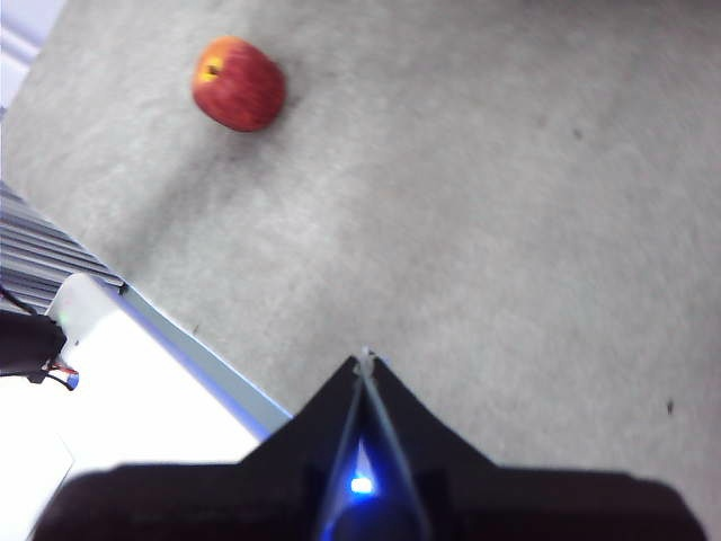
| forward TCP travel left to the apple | 32.2 cm |
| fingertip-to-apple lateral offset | left 10.4 cm |
